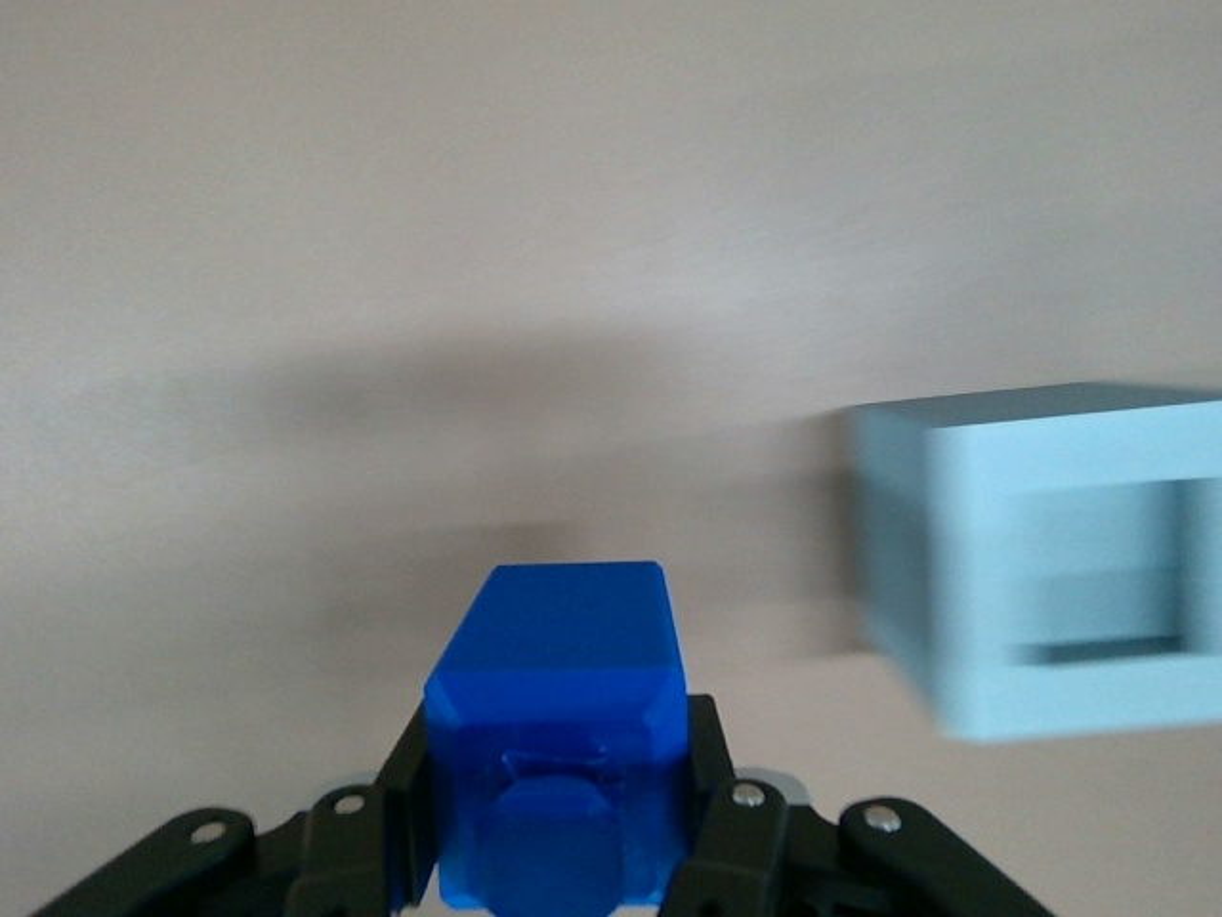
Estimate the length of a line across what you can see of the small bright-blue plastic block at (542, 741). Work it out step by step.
Real size ≈ 4.4 cm
Edges: (430, 746), (685, 735)
Size in pixels = √((685 - 430)² + (746 - 735)²) = 255 px
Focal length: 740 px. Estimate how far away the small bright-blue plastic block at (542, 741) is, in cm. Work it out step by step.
Depth = focal length · real size / size in pixels = 740 · 4.4 / 255 = 12.8 cm
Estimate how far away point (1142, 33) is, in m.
0.255
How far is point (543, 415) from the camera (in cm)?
27.5
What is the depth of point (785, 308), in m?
0.269
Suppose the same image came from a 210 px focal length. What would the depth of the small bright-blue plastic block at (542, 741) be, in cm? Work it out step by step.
Depth = focal length · real size / size in pixels = 210 · 4.4 / 255 = 3.6 cm
